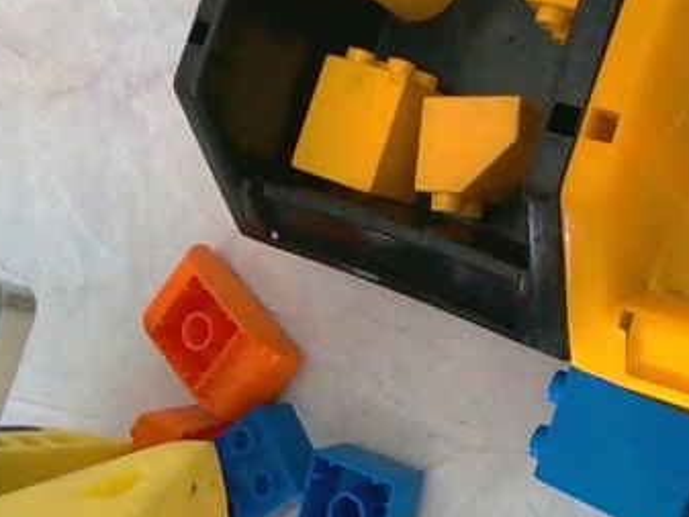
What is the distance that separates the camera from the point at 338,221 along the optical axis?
241mm

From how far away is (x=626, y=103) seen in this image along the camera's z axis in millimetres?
158

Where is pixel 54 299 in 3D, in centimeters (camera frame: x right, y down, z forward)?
(-12.4, 1.7, 36.8)

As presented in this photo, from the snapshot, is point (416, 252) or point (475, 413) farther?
point (475, 413)

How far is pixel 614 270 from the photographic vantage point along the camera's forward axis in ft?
0.583

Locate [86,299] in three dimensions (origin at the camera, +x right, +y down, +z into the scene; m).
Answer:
(-0.107, 0.016, 0.357)

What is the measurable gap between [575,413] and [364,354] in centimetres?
9.0

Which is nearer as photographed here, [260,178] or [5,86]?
[260,178]

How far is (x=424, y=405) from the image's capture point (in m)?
0.269

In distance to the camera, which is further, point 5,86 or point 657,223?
point 5,86

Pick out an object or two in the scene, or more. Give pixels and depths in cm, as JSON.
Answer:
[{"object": "blue brick", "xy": [624, 452], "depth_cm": 20.2}, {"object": "black bin", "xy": [246, 33], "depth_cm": 23.3}]

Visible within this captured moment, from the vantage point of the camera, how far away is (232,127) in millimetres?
241

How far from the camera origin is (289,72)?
0.827 ft

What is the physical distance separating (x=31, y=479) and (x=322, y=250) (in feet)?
0.370

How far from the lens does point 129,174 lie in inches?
13.81

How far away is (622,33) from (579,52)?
0.010m

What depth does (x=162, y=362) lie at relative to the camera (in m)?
0.331

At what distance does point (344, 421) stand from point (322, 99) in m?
0.111
